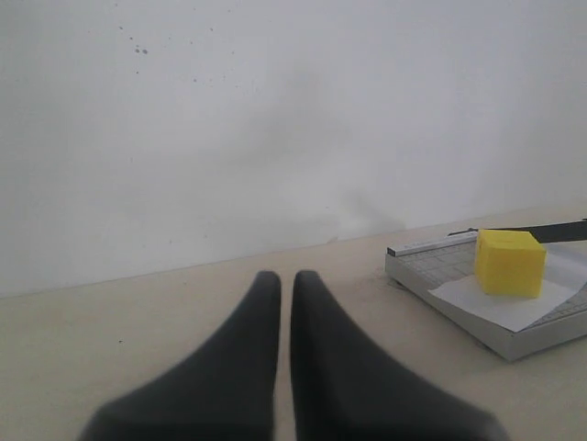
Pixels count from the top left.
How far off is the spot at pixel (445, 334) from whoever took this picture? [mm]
518 mm
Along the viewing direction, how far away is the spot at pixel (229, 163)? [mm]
672 mm
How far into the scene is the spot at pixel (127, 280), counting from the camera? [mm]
663 mm
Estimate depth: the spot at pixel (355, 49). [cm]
68.9 cm
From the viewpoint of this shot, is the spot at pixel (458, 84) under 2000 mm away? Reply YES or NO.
YES
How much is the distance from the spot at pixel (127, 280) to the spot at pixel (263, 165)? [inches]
10.6 in
